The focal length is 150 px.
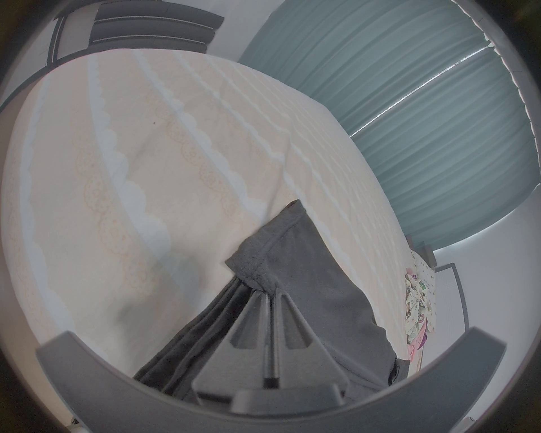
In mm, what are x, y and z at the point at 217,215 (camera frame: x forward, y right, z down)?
(104, -39, -1)

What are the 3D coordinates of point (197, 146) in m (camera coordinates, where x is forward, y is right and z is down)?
(0.114, -0.065, -0.062)

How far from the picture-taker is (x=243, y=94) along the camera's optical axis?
21.5cm

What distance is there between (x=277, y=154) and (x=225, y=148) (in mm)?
77

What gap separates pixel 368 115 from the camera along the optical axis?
41.03 inches

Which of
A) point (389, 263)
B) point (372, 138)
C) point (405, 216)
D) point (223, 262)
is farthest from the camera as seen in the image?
point (405, 216)

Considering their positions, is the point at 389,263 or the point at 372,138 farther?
the point at 372,138

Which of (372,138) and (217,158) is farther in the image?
(372,138)

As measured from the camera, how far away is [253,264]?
100 millimetres

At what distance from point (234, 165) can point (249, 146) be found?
42 millimetres

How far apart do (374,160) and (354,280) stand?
1522mm

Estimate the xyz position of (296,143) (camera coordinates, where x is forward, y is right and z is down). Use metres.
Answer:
(0.242, 0.047, -0.130)

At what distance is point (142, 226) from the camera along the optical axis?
6.9 cm

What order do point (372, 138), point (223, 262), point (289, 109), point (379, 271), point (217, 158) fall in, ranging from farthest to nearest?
point (372, 138) → point (289, 109) → point (379, 271) → point (217, 158) → point (223, 262)

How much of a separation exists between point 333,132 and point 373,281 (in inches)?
22.97

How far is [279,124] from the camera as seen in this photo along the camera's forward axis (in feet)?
0.77

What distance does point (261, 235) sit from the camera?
0.387 feet

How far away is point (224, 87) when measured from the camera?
189 mm

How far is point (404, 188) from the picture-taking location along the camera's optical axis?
1.16 meters

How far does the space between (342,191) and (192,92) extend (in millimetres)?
314

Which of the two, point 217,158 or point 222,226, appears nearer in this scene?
point 222,226

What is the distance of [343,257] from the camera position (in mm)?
192

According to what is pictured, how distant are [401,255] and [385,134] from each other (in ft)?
3.80
